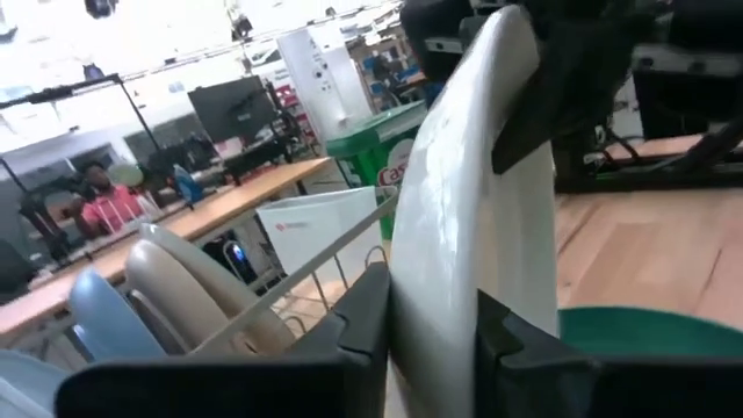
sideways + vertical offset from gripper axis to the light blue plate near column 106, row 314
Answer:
Left by 21.0cm and down by 11.0cm.
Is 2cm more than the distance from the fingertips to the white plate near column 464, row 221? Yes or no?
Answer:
No.
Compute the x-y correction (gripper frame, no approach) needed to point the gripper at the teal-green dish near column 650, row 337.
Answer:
Right by 17.6cm and down by 11.0cm.
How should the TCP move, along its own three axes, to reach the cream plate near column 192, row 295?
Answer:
Left by 15.7cm, down by 10.9cm and forward by 16.1cm.
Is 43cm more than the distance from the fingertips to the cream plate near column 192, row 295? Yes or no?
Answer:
Yes.
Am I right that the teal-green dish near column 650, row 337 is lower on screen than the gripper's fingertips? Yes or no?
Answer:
Yes.
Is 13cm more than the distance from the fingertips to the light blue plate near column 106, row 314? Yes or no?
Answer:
No.
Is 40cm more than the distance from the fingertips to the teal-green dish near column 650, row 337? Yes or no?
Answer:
Yes.
